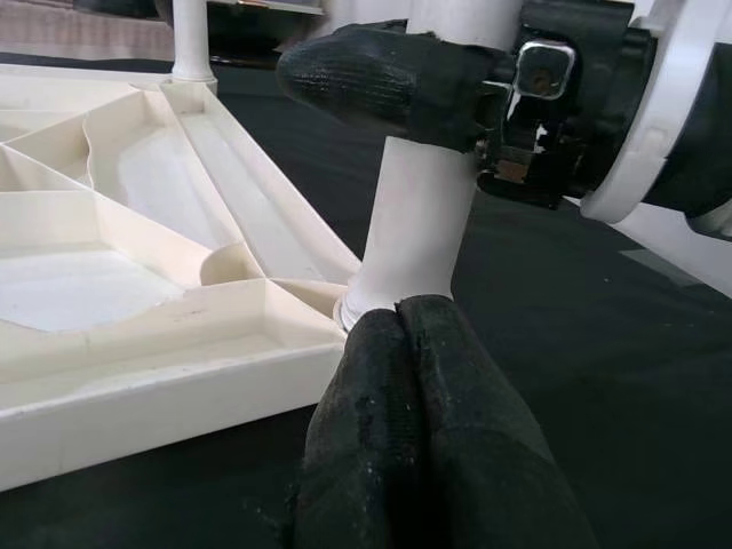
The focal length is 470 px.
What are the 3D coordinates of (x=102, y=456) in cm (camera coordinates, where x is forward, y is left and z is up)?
(14.9, 8.5, -5.7)

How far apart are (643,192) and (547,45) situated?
49mm

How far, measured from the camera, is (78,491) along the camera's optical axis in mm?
146

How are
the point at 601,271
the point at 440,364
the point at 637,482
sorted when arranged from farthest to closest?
the point at 601,271 → the point at 637,482 → the point at 440,364

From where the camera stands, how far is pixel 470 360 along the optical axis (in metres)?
0.07

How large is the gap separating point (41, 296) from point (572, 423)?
0.24 metres

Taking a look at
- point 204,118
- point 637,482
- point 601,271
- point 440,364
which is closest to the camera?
point 440,364

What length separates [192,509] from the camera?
148 mm

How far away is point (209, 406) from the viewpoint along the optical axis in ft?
0.52

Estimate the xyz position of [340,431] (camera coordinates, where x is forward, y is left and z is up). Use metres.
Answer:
(0.062, 0.004, -0.020)

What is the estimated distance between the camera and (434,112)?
0.14 m

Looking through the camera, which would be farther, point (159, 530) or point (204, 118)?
point (204, 118)

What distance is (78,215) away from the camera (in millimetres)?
232

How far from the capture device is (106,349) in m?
0.17

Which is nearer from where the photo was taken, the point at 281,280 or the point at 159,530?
the point at 159,530

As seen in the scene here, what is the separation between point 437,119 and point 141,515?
0.15m

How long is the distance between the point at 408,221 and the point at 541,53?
0.222ft

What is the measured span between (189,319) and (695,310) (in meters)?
0.34

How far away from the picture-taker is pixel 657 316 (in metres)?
0.31

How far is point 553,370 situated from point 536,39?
0.559 ft

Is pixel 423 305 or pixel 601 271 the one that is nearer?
pixel 423 305

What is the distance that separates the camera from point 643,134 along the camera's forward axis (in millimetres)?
124

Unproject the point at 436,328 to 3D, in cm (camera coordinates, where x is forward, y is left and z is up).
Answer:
(7.7, -1.1, -0.9)
